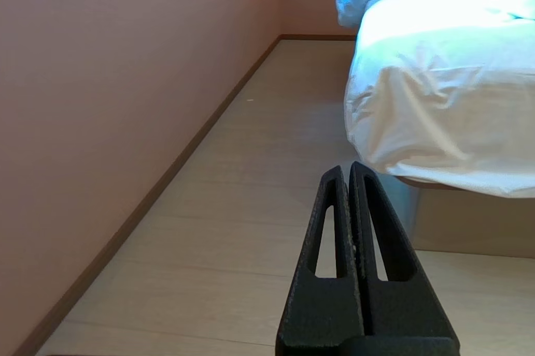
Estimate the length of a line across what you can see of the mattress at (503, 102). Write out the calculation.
Real size ≈ 40.1 cm
Edge pixels: (488, 193), (518, 19)
Size in the image = √((518 − 488)² + (193 − 19)²) = 177 px
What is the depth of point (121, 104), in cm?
101.2
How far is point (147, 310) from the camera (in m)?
0.853
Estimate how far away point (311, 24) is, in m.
2.753
